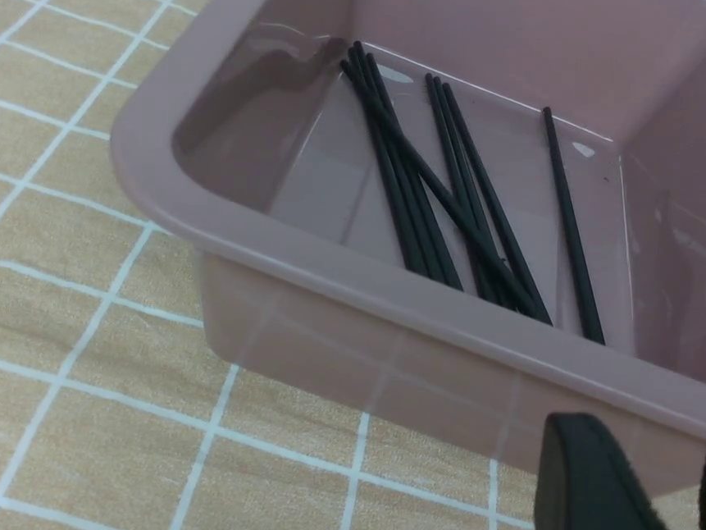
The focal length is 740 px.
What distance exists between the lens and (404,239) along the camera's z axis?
33.7 cm

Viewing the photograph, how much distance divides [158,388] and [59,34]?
0.209m

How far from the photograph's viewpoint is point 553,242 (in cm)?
37.1

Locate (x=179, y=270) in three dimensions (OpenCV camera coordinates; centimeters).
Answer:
(-6.7, 0.2, 28.9)

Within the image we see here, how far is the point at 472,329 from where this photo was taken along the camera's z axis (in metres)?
0.183

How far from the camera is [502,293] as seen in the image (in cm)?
33.1

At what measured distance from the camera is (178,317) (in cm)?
27.4

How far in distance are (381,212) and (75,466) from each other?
0.180m

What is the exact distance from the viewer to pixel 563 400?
20.7cm

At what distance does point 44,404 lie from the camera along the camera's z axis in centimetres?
23.7

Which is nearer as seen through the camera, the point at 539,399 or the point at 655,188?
the point at 539,399

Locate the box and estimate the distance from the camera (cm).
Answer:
(331, 277), 18.1 cm

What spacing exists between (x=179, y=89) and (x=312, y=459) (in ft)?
0.415

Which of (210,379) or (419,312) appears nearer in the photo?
(419,312)

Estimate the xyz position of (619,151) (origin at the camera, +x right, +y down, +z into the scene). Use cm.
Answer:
(16.1, -6.9, 44.7)

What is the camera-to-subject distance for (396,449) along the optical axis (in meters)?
0.261

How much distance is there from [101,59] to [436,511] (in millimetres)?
264

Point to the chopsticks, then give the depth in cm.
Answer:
[414,175], 36.6 cm

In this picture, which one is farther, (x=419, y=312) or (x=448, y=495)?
(x=448, y=495)
